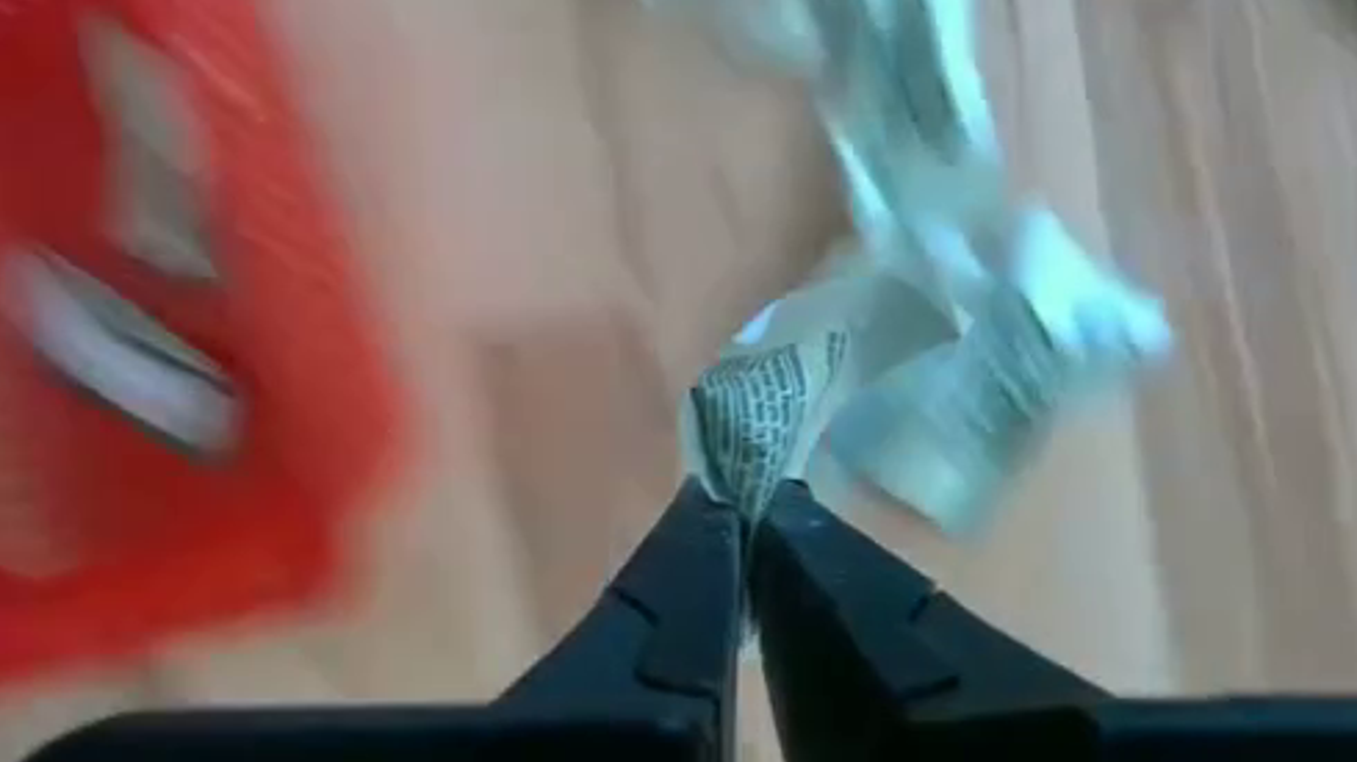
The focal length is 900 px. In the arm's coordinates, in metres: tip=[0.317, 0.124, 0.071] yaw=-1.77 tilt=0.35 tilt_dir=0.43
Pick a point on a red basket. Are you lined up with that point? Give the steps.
Red basket: pixel (4, 536)
Going straight down, the gripper lands at: (801, 419)
Offset right in the image ≈ -0.169 m
Offset up in the image ≈ -0.028 m
Image right, in the arm's axes = (cos(yaw), sin(yaw)) = (cos(-1.77), sin(-1.77)) = (-0.198, -0.980)
Image up, in the arm's axes = (-sin(yaw), cos(yaw)) = (0.980, -0.198)
Move = offset right × image right + offset up × image up = -0.169 × (-0.198, -0.980) + (-0.028) × (0.980, -0.198) = (0.006, 0.171) m
Target = tip + move = (0.317, 0.124) + (0.006, 0.171) = (0.323, 0.295) m
Length of the move = √(0.006² + 0.171²) = 0.171 m
Lined up (within 0.02 m)? 0.171 ≥ 0.02, so no
